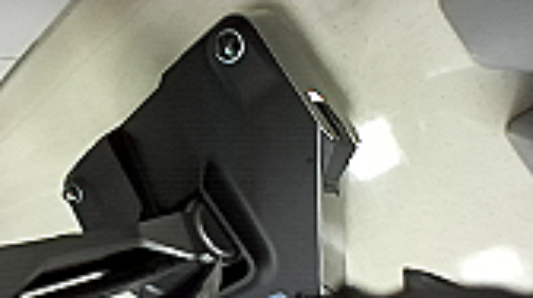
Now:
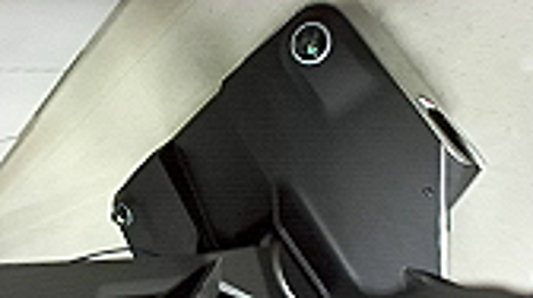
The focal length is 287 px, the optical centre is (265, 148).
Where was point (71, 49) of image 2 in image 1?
[24, 39]
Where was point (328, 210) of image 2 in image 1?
[242, 179]
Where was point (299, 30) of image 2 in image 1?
[220, 35]
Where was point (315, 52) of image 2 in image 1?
[231, 54]
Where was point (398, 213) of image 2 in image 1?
[290, 178]
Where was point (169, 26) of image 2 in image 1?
[122, 23]
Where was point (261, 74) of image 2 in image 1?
[192, 70]
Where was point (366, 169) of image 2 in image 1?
[269, 145]
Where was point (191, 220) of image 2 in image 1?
[137, 194]
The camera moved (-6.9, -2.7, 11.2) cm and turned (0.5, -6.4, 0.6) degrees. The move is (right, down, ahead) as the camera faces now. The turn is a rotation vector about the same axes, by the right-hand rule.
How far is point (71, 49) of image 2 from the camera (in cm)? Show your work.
In image 1: (24, 39)
Lens distortion: small
Corrected for the turn = (24, 39) rotated by (-0.5, 6.4, -0.6) degrees = (74, 53)
Parallax in y = 53 - 49 = 4 px, too small to triangulate
Estimated depth ~ 85.5 cm
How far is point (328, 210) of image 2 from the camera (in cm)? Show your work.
In image 1: (242, 179)
Lens distortion: small
Corrected for the turn = (242, 179) rotated by (-0.5, 6.4, -0.6) degrees = (274, 182)
Parallax in x = 274 - 328 = -54 px
Pixels from centre = 274 - 265 = 9 px
Depth = (focal length * move right - pixels from centre * move ahead) / parallax = (287 * (-6.9) - 9 * 11.2) / (-54) = (-1980.3 - 100.8) / (-54) = -2081.1 / (-54) = 38.5 cm
